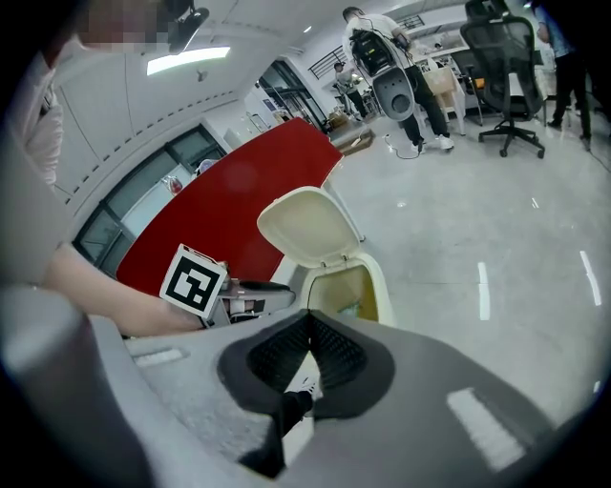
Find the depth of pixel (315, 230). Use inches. In camera coordinates, pixel (315, 230) has a depth of 12.3 inches.
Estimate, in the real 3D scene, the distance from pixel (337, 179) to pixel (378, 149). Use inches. From pixel (337, 179) to pixel (378, 149) it is 32.7 inches.
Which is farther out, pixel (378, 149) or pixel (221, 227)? Looking at pixel (378, 149) and pixel (221, 227), the one further back is pixel (378, 149).
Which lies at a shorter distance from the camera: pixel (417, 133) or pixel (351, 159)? Between pixel (351, 159) and pixel (417, 133), the nearer to the camera turns out to be pixel (417, 133).
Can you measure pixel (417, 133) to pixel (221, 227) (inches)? The distance from pixel (417, 133) to pixel (221, 227) is 68.6 inches.
